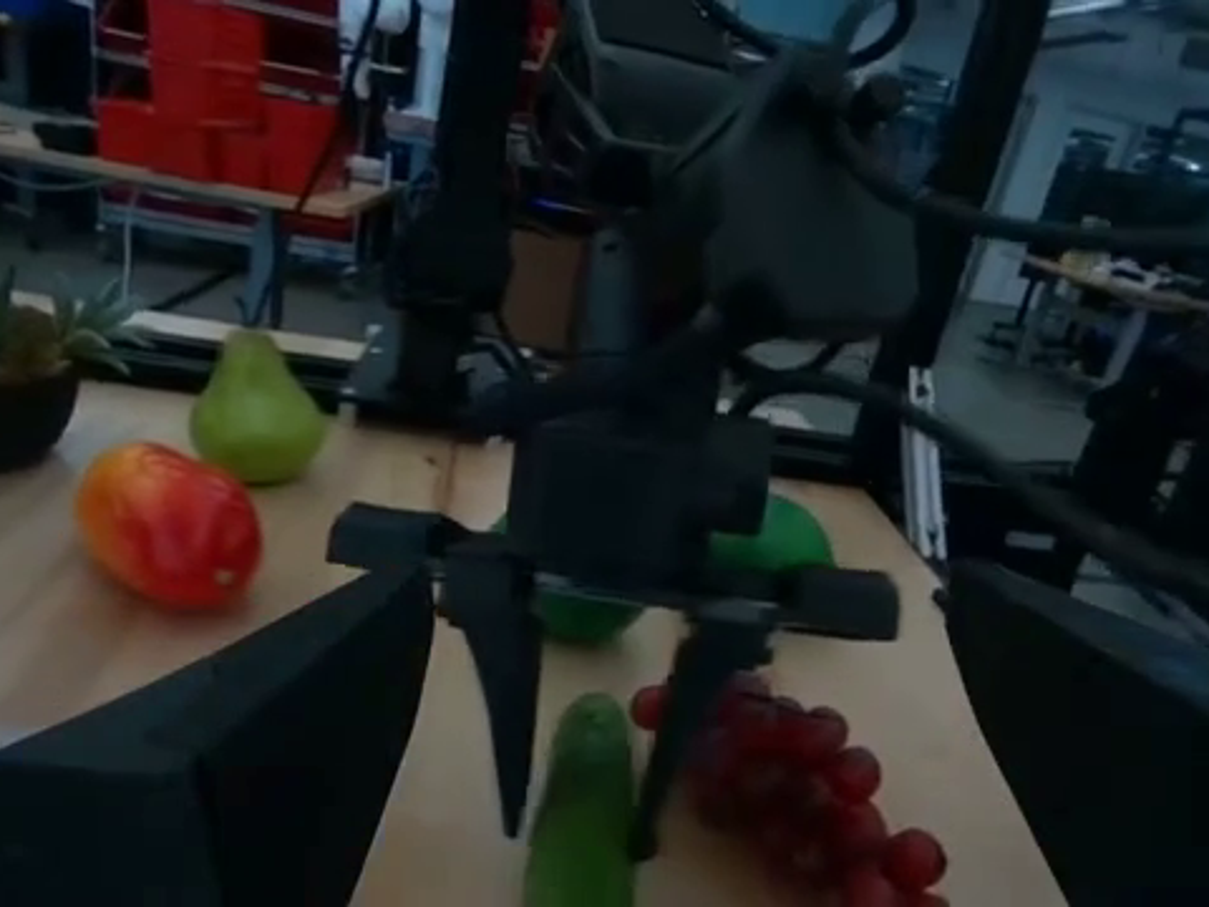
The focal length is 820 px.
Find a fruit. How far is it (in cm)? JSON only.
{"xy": [170, 532], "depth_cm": 35.0}
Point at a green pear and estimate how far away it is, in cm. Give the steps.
Location: (260, 427)
Opposite edges: (208, 384), (320, 440)
Apparent size = √((320 - 208)² + (440 - 384)²) = 125 px
True size ≈ 7.0 cm
Distance = focal length × true size / apparent size = 820 × 7.0 / 125 = 45.9 cm
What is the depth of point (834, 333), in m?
0.206
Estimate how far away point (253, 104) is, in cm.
192.3
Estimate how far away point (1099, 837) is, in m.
0.079
